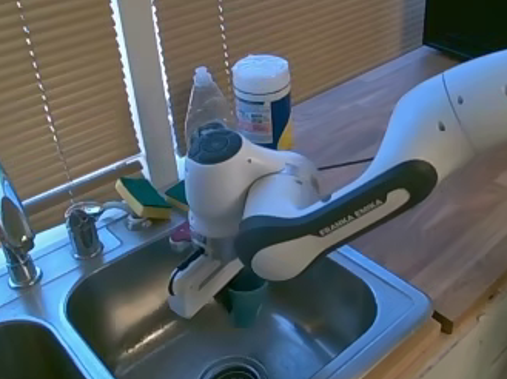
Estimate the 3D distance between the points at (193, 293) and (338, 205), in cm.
28.4
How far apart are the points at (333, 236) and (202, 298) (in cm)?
26.9
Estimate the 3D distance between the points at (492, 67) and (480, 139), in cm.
8.2
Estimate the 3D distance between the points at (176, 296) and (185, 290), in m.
0.024
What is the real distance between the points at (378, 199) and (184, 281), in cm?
31.2
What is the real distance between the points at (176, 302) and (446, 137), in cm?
44.2
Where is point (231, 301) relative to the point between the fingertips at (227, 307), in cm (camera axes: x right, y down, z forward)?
1.0, -1.5, -1.9
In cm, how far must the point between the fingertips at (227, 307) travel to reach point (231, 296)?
3.7
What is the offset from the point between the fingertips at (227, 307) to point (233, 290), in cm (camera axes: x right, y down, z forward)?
1.4, -3.5, -3.0
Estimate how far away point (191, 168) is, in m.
0.778
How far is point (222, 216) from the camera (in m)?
0.808
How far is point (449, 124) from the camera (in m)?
0.691
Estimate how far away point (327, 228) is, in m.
0.714
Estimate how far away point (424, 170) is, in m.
0.693
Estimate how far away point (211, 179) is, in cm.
77.1
